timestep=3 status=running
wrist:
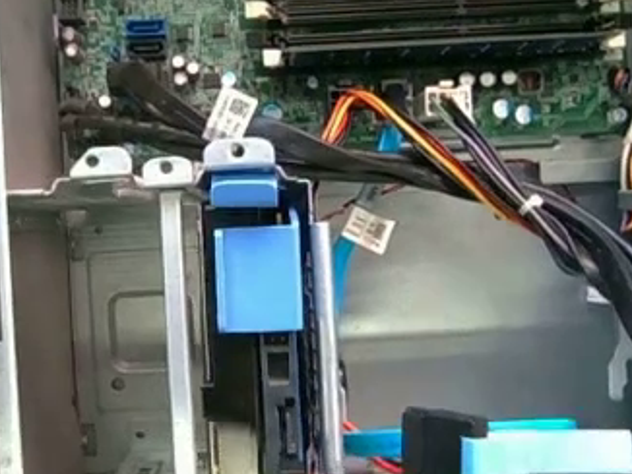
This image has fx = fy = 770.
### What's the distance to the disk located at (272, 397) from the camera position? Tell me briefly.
About 19.5 centimeters from the camera.

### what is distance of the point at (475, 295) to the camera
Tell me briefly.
Somewhere near 35.5 centimeters.

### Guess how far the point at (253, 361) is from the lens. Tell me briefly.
The point at (253, 361) sits about 19.4 centimeters away.

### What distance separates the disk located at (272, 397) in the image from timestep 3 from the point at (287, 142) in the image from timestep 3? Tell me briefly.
The distance is about 9.9 centimeters.

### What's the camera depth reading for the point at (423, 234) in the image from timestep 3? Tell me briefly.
It's roughly 35.2 centimeters from the lens.

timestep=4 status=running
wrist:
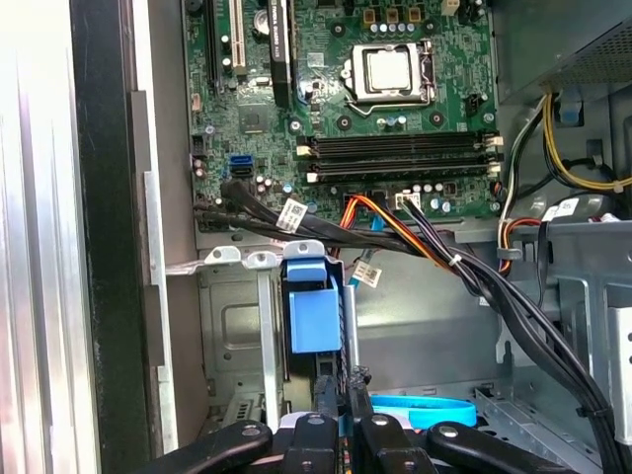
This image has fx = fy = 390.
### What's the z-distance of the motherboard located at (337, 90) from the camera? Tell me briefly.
Close to 30.8 centimeters.

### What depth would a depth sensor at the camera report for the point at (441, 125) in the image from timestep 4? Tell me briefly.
Roughly 31.3 centimeters.

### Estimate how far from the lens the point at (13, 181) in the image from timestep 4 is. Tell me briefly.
It's roughly 30.9 centimeters from the lens.

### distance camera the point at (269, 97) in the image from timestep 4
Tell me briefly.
I'd say 30.5 centimeters.

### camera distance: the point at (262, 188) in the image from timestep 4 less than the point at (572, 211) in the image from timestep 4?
Nope.

